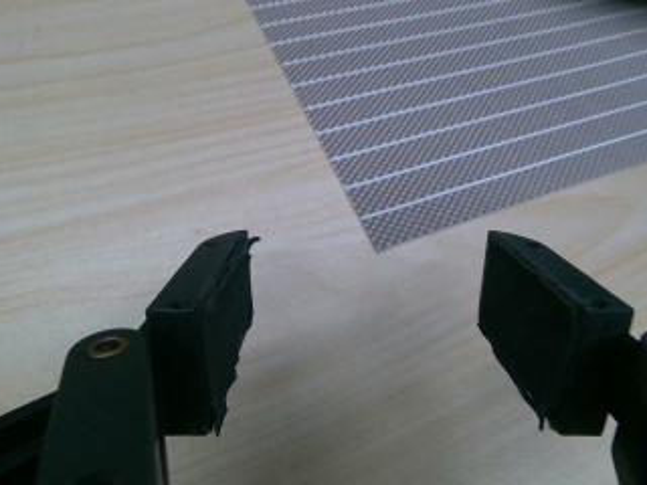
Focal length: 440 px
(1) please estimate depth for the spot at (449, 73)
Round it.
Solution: 18 cm.
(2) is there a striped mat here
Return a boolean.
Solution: True
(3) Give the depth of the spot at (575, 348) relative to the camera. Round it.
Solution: 7 cm.
